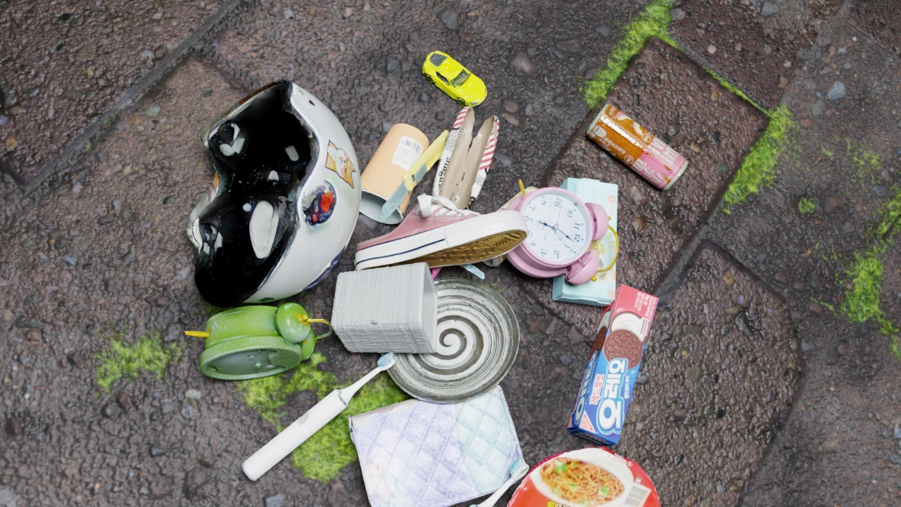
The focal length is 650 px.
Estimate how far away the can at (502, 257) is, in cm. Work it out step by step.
Opposite edges: (528, 186), (490, 267)
True span ~ 12.2 cm
Span in the image = sqrt((528 - 490)**2 + (267 - 186)**2) = 89 px
Depth = focal length * true span / span in the image = 650 * 12.2 / 89 = 89.1 cm
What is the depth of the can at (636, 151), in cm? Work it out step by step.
Opposite edges: (595, 117), (678, 178)
True span ~ 15.1 cm
Span in the image = sqrt((678 - 595)**2 + (178 - 117)**2) = 103 px
Depth = focal length * true span / span in the image = 650 * 15.1 / 103 = 95.3 cm
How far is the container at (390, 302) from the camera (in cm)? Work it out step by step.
Opposite edges: (332, 307), (437, 307)
True span ~ 13.0 cm
Span in the image = 437 - 332 = 105 px
Depth = focal length * true span / span in the image = 650 * 13.0 / 105 = 80.5 cm
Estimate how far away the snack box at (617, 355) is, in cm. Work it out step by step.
Opposite edges: (636, 288), (590, 441)
True span ~ 21.2 cm
Span in the image = sqrt((636 - 590)**2 + (441 - 288)**2) = 160 px
Depth = focal length * true span / span in the image = 650 * 21.2 / 160 = 86.1 cm
